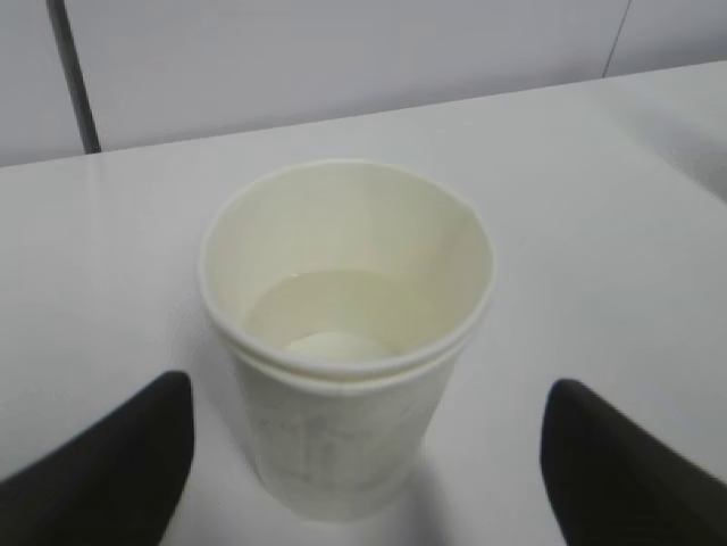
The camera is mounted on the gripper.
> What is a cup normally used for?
A cup is normally used for holding drinks.
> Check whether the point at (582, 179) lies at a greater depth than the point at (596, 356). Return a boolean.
true
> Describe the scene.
A white, tapered cup stands upright on a plain white surface, seen from slightly above. Two dark, blurry gripper fingers reach in from the bottom corners on either side of it. Behind the surface is a pale grey background with a couple of thin dark lines.
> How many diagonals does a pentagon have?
A pentagon has five diagonals.
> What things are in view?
A white cup, a white surface, two dark gripper fingers and a pale background with thin dark lines are in view.
